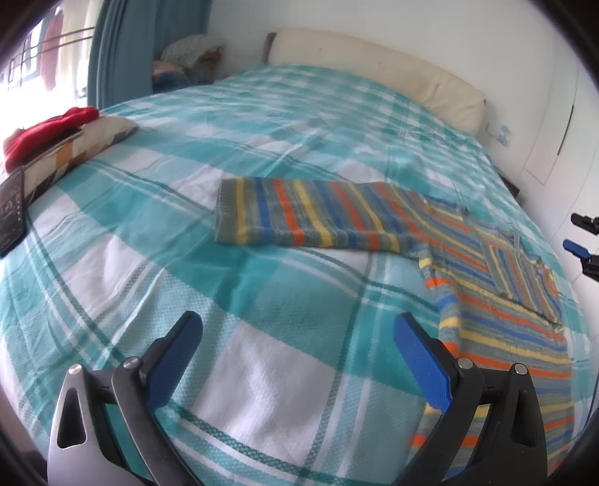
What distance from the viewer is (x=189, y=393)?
11.0 centimetres

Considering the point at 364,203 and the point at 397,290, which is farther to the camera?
the point at 364,203

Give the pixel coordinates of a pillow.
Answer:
[86,142]

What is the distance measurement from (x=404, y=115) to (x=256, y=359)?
1.403 meters

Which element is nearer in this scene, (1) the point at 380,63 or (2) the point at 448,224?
(2) the point at 448,224

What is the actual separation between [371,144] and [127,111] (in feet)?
2.677

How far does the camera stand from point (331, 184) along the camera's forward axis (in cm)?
31.0

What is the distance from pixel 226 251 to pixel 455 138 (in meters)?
1.495

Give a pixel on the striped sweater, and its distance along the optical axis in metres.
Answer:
(486, 261), 0.262 metres

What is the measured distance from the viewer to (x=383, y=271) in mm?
222

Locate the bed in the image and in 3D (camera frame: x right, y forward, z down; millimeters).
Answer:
(261, 374), at (-22, 130, 81)

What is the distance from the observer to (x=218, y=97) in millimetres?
802

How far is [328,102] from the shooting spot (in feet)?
3.228

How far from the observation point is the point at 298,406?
0.118 meters

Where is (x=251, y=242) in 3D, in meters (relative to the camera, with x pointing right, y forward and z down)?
(-0.042, 0.212, -0.004)

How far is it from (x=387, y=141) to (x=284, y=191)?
0.549 meters

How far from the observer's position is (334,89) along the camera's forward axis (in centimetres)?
112.6

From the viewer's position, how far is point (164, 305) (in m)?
0.148

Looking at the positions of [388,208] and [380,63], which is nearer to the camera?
[388,208]

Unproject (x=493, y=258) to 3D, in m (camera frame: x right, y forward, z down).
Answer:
(0.320, 0.271, 0.019)
